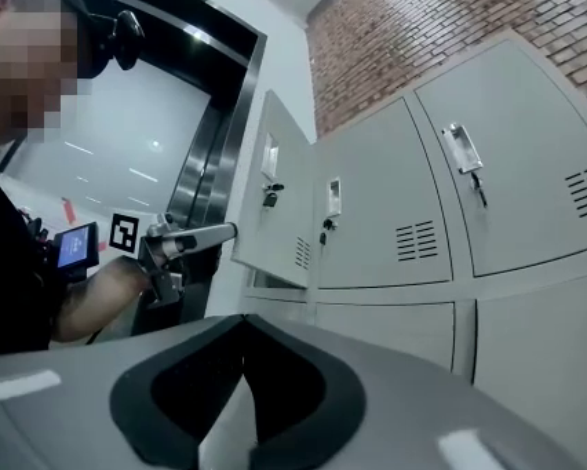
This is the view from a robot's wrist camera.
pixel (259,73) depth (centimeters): 110.8
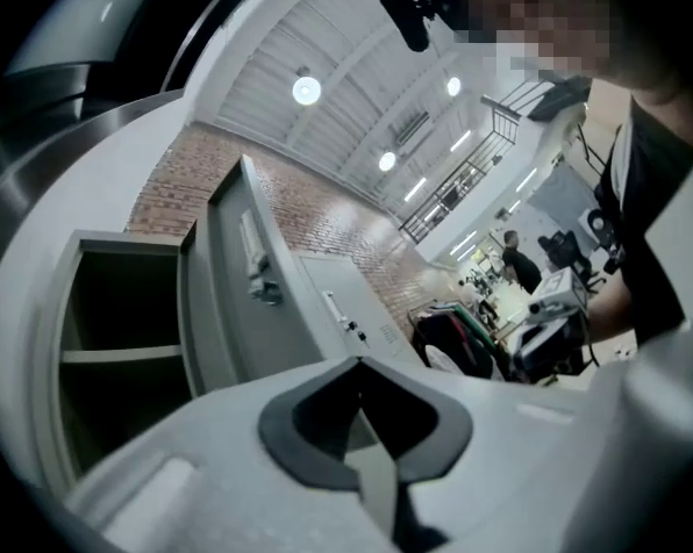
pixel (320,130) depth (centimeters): 320.8
